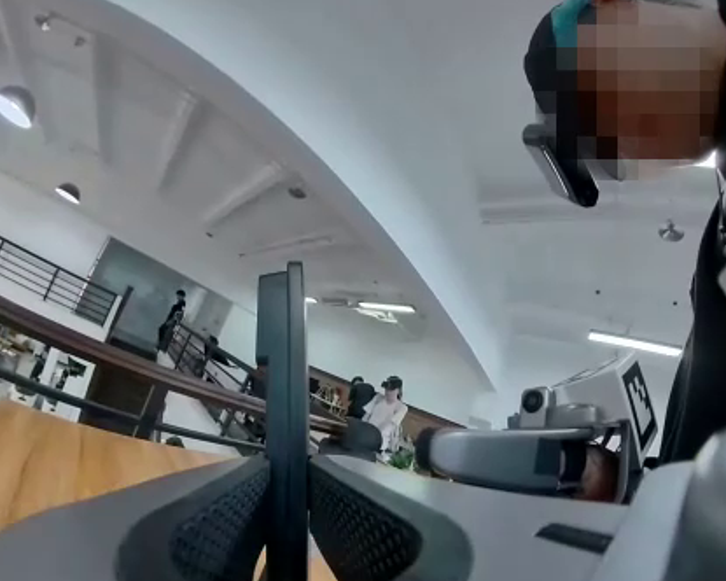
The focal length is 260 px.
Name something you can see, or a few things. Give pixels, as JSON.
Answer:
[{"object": "handset", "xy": [284, 403]}]

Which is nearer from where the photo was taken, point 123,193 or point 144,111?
point 144,111

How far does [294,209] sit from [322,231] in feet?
1.93

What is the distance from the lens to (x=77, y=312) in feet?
11.20

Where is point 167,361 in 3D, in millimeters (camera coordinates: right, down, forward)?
(-4096, 1442, 4427)

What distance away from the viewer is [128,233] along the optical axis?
427.1 cm

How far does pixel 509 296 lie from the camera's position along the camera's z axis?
4.00m

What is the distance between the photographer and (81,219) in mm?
3502

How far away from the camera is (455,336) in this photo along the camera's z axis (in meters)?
2.73

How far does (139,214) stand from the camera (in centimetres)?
439.4

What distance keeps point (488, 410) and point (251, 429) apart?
12.657ft

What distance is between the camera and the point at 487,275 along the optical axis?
129.34 inches

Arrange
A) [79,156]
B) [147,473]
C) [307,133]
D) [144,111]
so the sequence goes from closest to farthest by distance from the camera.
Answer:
[147,473] → [307,133] → [144,111] → [79,156]

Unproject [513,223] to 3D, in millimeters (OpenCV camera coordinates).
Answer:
(1646, -746, 2861)

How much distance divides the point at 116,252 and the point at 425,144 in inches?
244.71

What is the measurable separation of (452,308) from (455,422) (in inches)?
117.86

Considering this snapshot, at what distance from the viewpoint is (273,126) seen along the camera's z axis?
1.08 m
